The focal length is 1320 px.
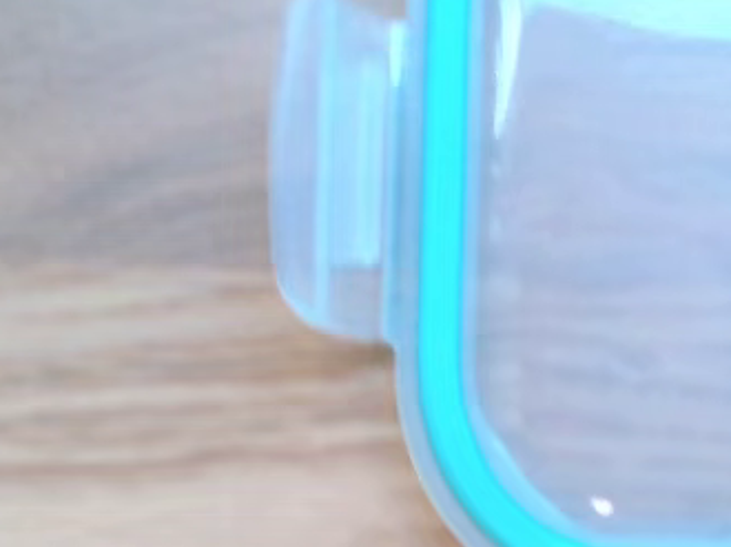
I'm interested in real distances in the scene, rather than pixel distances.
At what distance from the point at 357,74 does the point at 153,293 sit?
0.05 meters

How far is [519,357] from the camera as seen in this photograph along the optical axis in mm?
219

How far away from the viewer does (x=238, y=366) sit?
21.1 cm

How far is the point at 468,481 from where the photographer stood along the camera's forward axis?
0.690ft

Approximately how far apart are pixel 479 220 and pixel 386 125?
2.2 cm

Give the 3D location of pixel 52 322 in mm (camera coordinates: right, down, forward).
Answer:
(-49, 8, 208)

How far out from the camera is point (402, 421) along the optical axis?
8.44 inches

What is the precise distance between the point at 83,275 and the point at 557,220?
0.08m

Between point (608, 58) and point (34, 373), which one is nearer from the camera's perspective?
point (34, 373)

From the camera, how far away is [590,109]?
8.97 inches

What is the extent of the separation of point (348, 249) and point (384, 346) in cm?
1.7

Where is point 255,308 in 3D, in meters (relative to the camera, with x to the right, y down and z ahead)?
(-0.018, 0.006, 0.213)

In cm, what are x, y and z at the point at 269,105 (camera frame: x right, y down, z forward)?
(-1.6, -2.7, 21.9)

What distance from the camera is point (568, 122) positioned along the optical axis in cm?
22.7

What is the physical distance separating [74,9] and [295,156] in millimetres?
42

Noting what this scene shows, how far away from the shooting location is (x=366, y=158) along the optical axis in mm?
220

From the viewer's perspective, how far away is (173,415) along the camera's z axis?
0.21 m

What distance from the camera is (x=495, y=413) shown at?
217mm

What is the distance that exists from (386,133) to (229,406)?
0.05 m

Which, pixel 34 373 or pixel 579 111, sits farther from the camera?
pixel 579 111
